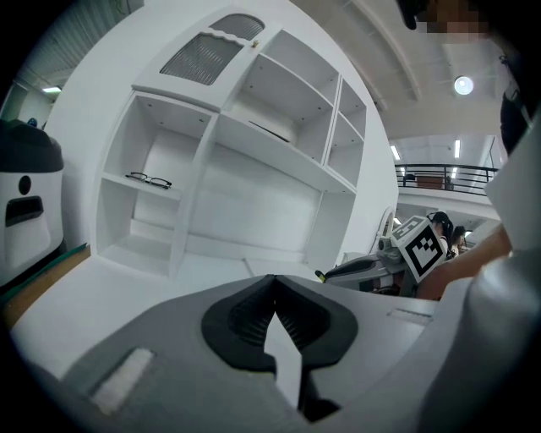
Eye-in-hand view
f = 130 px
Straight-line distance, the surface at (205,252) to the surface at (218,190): 29.1 centimeters.
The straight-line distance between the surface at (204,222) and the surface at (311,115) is 75.6 centimeters.
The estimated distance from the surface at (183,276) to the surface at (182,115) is 50.9 centimeters.
